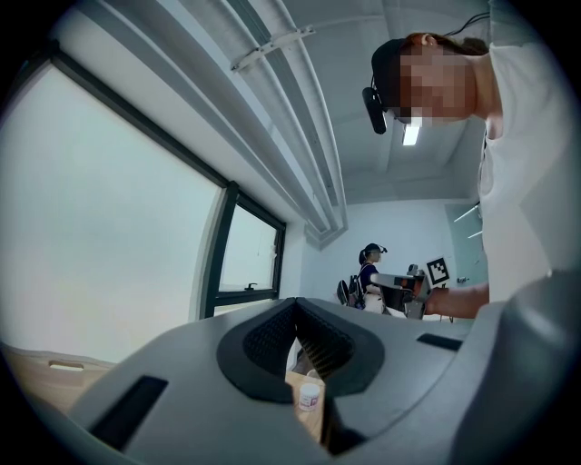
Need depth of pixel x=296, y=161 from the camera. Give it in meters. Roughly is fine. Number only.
1.1
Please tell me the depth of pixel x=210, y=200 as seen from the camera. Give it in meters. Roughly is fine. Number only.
0.9
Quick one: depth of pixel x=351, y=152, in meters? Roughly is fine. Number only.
2.3
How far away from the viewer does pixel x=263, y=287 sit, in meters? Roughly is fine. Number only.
1.4
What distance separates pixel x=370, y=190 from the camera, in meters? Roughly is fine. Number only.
2.5
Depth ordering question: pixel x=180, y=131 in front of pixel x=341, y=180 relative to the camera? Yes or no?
Yes.
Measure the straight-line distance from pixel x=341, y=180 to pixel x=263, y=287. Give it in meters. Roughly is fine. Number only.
1.4
